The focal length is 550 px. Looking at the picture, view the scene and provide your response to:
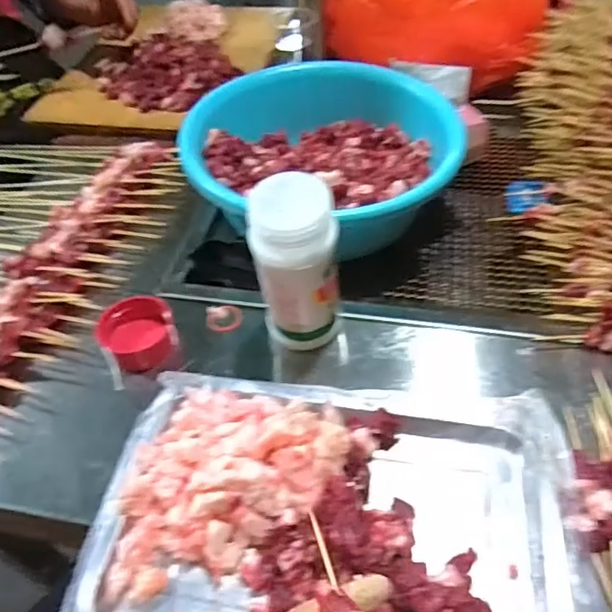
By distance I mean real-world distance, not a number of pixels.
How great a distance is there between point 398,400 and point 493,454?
82 millimetres

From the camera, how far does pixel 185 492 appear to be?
0.388m

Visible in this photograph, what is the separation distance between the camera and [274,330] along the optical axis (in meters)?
0.501

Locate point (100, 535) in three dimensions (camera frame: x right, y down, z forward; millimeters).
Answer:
(-141, 157, 377)

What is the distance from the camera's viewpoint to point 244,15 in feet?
3.030

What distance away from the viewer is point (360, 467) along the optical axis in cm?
40.4

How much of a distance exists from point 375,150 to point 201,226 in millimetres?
221

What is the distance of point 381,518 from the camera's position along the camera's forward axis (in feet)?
1.247

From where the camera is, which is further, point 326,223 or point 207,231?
point 207,231

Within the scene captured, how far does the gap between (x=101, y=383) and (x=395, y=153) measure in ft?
1.329

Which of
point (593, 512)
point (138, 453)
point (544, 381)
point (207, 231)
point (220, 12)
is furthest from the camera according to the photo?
point (220, 12)

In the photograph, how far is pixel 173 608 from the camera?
358mm

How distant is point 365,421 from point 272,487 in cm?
10.2

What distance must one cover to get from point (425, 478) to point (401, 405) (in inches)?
2.30

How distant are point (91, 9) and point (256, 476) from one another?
714 millimetres

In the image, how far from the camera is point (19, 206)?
0.662m

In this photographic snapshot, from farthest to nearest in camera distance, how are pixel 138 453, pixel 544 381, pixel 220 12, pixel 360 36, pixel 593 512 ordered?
pixel 220 12 > pixel 360 36 > pixel 544 381 > pixel 138 453 > pixel 593 512

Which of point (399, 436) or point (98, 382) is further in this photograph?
point (98, 382)

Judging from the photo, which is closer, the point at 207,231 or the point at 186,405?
the point at 186,405

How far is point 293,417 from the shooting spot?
0.401 m

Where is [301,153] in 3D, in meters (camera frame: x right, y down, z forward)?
(-0.004, -0.163, 0.590)

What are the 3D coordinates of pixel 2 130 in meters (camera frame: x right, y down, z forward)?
(-0.498, -0.288, 0.904)

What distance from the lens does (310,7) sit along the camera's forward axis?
0.804 metres
